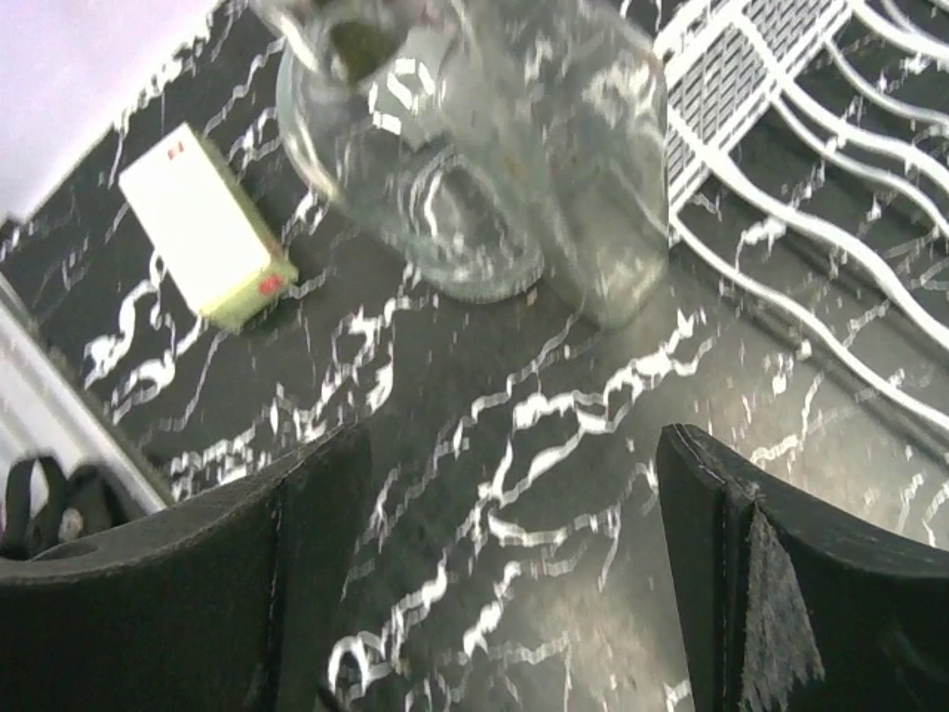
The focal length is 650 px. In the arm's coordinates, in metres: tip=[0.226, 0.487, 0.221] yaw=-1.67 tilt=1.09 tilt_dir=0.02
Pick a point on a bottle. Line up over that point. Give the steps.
Bottle: at (387, 97)
Where the gripper would land: (611, 470)
Gap right in the picture ≈ -0.050 m
Gap up in the picture ≈ 0.114 m
Picture right, in the arm's axes = (cos(yaw), sin(yaw)) = (cos(-1.67), sin(-1.67)) = (-0.099, -0.995)
Picture up, in the arm's axes = (-sin(yaw), cos(yaw)) = (0.995, -0.099)
Move = gap right * picture right + gap up * picture up = -0.050 * (-0.099, -0.995) + 0.114 * (0.995, -0.099) = (0.118, 0.038) m
Target = tip + move = (0.226, 0.487) + (0.118, 0.038) = (0.344, 0.525) m
Length of the move = sqrt(0.118^2 + 0.038^2) = 0.124 m
Lined up before the move (within 0.02 m)? 0.124 >= 0.02, so no
